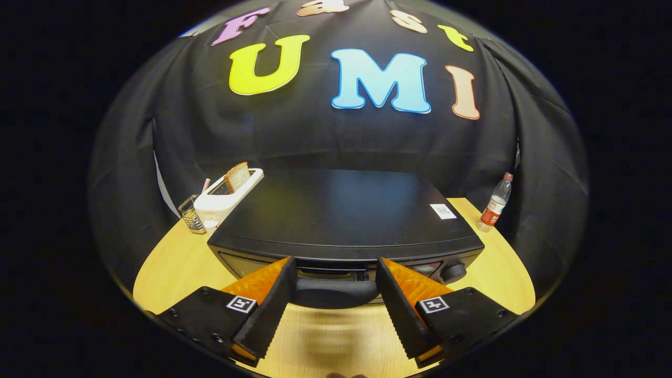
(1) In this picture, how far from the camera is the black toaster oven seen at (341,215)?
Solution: around 0.193 m
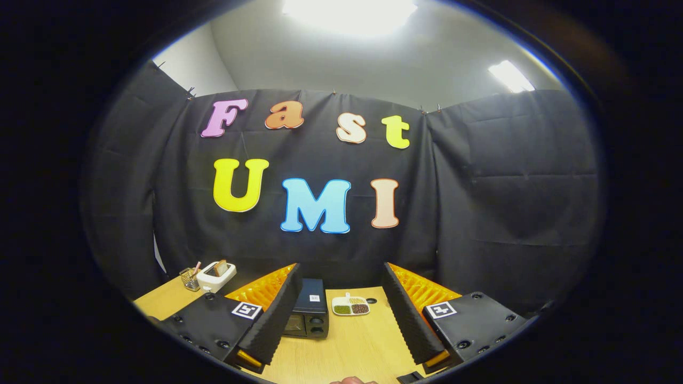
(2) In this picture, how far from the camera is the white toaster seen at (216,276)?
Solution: around 0.422 m
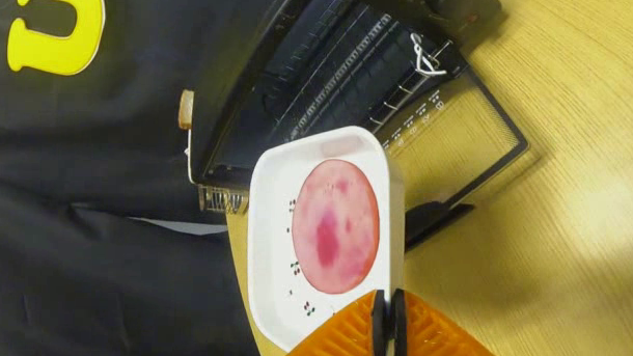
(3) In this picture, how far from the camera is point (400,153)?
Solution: around 0.373 m
